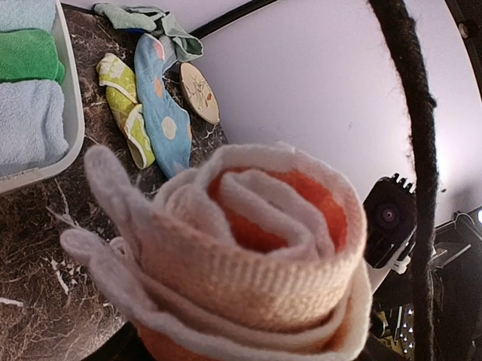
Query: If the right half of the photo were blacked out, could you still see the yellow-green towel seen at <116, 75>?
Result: yes
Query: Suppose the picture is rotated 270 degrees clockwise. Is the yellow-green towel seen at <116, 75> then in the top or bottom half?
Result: bottom
